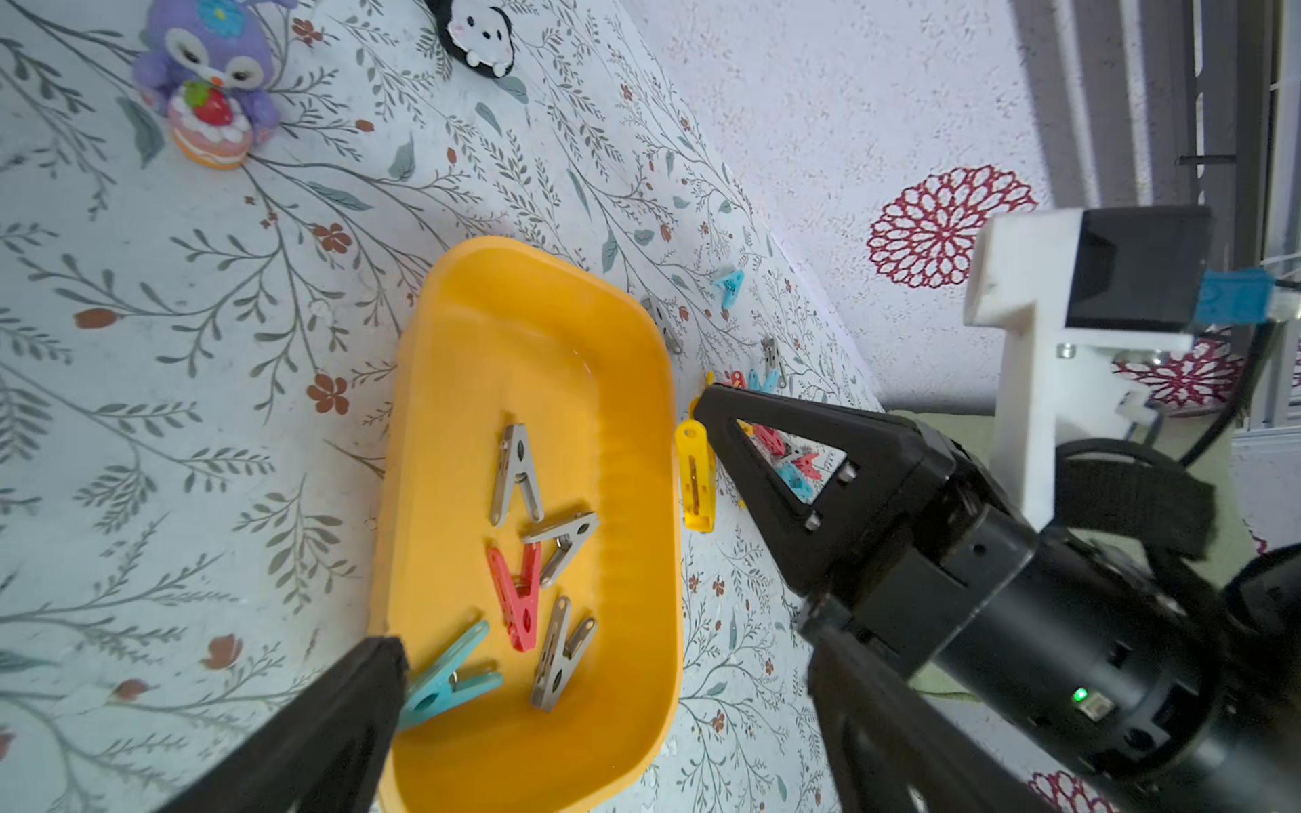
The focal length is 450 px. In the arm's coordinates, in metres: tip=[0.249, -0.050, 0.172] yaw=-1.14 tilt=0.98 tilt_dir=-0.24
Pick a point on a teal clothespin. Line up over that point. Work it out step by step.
Teal clothespin: at (436, 692)
Spot straight below the gripper: (372, 583)
Error right in the image: about 0.029 m
Error up in the image: about -0.046 m
Image right, in the arm's axes = (cos(yaw), sin(yaw)) = (cos(-1.14), sin(-1.14)) = (0.418, -0.909)
Image up, in the arm's axes = (-sin(yaw), cos(yaw)) = (0.909, 0.418)
Move = error right * image right + error up * image up = 0.029 * (0.418, -0.909) + (-0.046) * (0.909, 0.418) = (-0.030, -0.046) m
New position = tip + move = (0.249, -0.050) + (-0.030, -0.046) = (0.219, -0.096) m
Length of the move = sqrt((-0.030)^2 + (-0.046)^2) = 0.055 m
Lined up before the move (within 0.02 m)? 0.055 >= 0.02, so no
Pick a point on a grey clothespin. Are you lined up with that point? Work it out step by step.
Grey clothespin: at (517, 469)
Spot straight below the gripper: (372, 583)
Error right in the image: about 0.064 m
Error up in the image: about 0.054 m
Image right, in the arm's axes = (cos(yaw), sin(yaw)) = (cos(-1.14), sin(-1.14)) = (0.418, -0.909)
Image up, in the arm's axes = (-sin(yaw), cos(yaw)) = (0.909, 0.418)
Move = error right * image right + error up * image up = 0.064 * (0.418, -0.909) + 0.054 * (0.909, 0.418) = (0.076, -0.036) m
New position = tip + move = (0.249, -0.050) + (0.076, -0.036) = (0.325, -0.086) m
Length of the move = sqrt(0.076^2 + (-0.036)^2) = 0.084 m
Lined up (within 0.02 m)? 0.084 >= 0.02, so no
